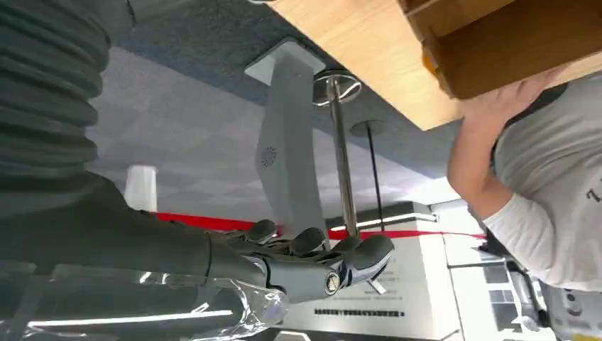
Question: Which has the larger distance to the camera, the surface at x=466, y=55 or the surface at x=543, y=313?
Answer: The surface at x=543, y=313 lies farther out.

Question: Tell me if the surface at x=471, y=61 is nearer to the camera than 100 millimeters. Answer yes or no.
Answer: no

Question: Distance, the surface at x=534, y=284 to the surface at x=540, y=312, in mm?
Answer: Just about 146 millimeters.

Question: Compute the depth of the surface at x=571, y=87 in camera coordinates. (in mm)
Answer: The camera is 660 millimeters from the surface at x=571, y=87.

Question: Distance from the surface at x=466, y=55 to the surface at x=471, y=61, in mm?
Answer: I'd say 8 millimeters.

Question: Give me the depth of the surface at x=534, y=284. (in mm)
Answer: Depth: 1716 millimeters.

